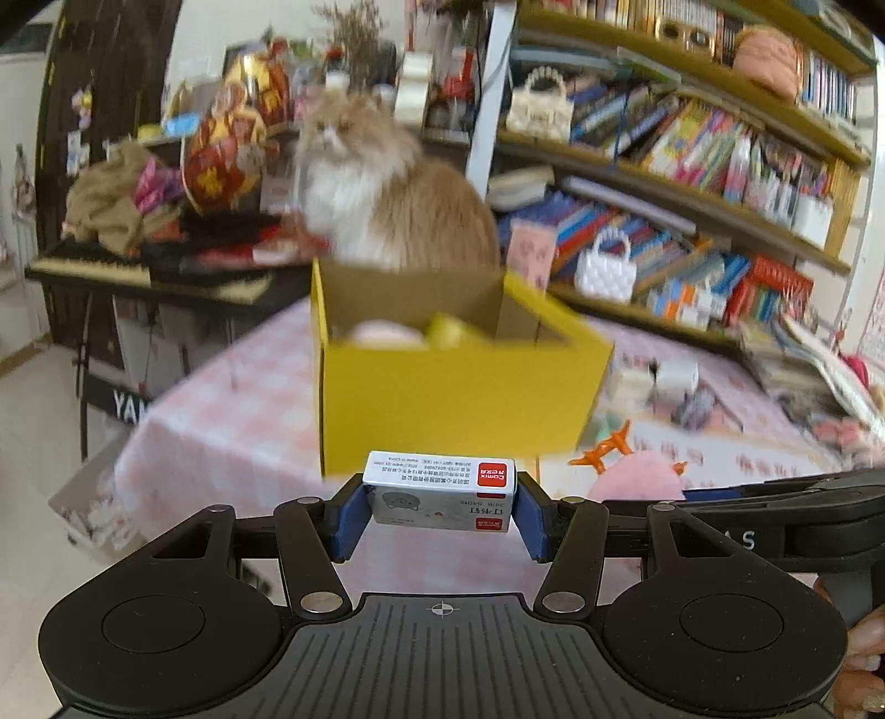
**in the image, relative to the bookshelves @ (719, 166), is the yellow box @ (459, 399) left or right?
a: left b: right**
a: left

**Which way across the photo must the small white staple box @ (440, 490) be dragged so that it reaches the bookshelves @ (719, 166)? Pick right or left.
a: left b: right**
b: right

**Image question: is the fluffy ginger-and-white cat @ (382, 188) up or down from the small white staple box @ (440, 490)?
a: up b: down**
a: up

**Where the bookshelves @ (719, 166) is the reference, is the fluffy ginger-and-white cat @ (382, 188) right or left of it in the photo?
a: right b: left**
b: left

**Vertically in the image, from the yellow box @ (459, 399) to the fluffy ginger-and-white cat @ (382, 188): up or down?
a: down b: up**
b: up

**The small white staple box @ (440, 490) is staying where it is; to get the yellow box @ (459, 399) there, must it go farther from the camera or closer to it?
a: closer b: farther**
a: closer

**is the bookshelves @ (719, 166) down or up from the yellow box @ (459, 399) in the frame
a: up b: down**
a: up

